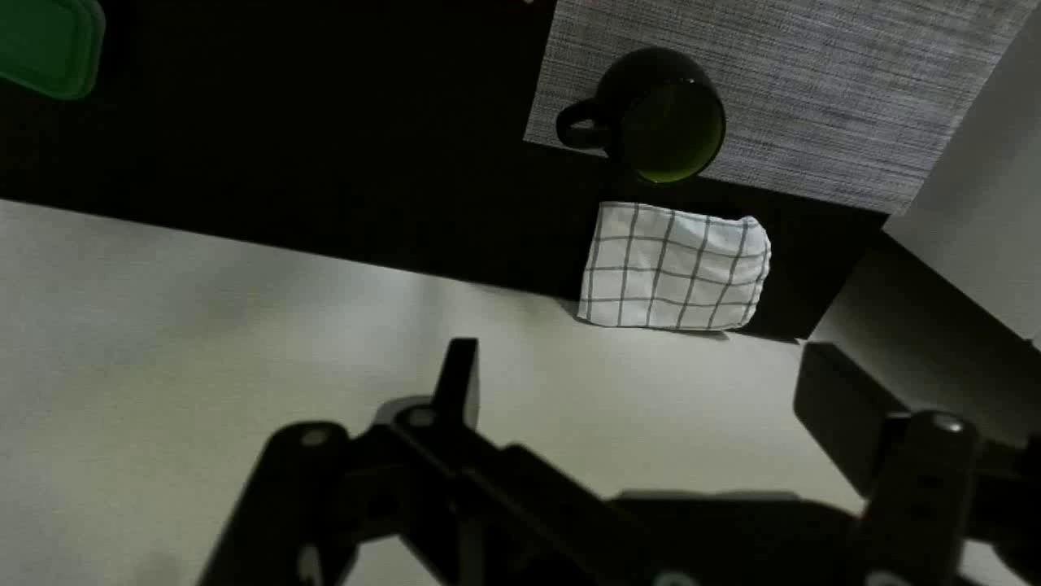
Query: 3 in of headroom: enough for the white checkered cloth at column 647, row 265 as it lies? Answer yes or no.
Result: Yes.
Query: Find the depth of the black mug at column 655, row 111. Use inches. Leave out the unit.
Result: 18.7
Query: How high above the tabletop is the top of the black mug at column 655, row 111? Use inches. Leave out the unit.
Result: 4.1
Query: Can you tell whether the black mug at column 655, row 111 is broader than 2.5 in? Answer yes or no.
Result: Yes.
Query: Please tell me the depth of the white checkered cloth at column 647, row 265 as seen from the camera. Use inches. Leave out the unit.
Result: 25.9
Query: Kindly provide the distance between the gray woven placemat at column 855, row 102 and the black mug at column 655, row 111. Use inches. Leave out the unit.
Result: 10.1
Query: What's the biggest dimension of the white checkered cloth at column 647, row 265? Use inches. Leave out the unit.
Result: 7.9
